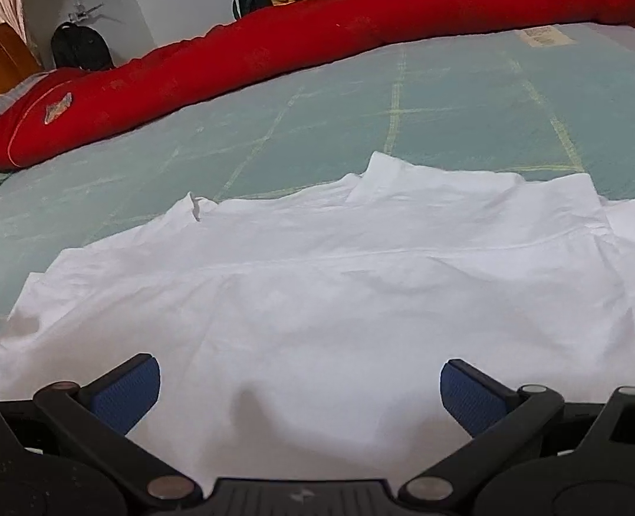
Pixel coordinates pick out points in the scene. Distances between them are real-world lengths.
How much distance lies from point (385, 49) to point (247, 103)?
0.794ft

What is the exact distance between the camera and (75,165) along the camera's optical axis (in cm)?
74.2

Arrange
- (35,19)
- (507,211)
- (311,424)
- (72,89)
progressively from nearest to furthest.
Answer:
1. (311,424)
2. (507,211)
3. (72,89)
4. (35,19)

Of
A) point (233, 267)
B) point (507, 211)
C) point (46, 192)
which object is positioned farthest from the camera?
point (46, 192)

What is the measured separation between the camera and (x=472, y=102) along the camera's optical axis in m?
0.400

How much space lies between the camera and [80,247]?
16.59 inches

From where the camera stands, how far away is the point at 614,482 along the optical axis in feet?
0.158

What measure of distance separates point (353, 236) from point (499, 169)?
0.126 metres

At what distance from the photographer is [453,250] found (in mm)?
236

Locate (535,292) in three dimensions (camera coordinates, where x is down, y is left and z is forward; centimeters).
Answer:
(1.7, -10.7, 19.6)

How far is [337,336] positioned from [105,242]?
11.09 inches

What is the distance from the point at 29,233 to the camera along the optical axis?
52.9cm

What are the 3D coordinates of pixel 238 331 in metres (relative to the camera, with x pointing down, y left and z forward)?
(0.041, 0.044, 0.238)

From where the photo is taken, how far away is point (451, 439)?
6.21 inches

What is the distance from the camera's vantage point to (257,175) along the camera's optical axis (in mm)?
406

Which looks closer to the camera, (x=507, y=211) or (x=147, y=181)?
(x=507, y=211)

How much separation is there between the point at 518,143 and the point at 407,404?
244 millimetres

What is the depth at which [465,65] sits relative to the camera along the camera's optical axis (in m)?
0.496

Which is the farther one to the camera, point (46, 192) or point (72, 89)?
point (72, 89)

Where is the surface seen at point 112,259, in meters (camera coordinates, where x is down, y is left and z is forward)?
(0.002, 0.179, 0.353)

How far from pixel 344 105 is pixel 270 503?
1.603 feet

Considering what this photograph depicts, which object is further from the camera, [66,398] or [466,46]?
[466,46]

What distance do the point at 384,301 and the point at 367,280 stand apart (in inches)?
0.77
